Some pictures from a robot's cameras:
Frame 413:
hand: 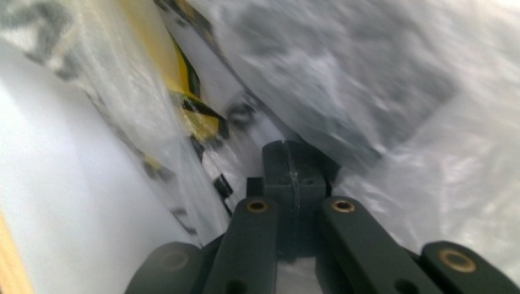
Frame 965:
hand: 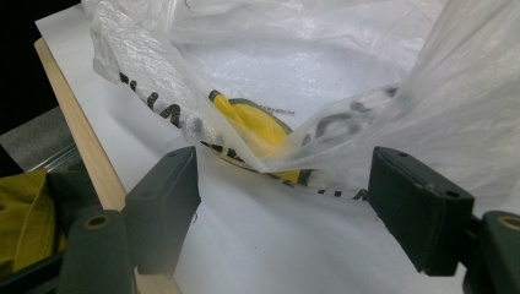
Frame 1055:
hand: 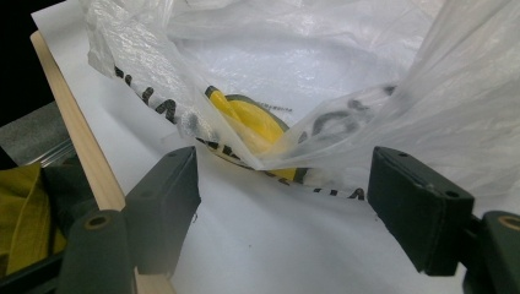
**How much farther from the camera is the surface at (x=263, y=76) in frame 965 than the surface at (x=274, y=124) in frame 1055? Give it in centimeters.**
7.8

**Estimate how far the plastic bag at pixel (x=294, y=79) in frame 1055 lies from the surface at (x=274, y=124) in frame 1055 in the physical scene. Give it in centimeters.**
7.9

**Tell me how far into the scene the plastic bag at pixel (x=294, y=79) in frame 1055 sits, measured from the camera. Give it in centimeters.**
23.0

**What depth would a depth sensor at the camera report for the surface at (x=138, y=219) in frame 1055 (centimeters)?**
6.6

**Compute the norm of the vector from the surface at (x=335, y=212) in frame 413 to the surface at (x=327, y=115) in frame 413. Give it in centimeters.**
4.4

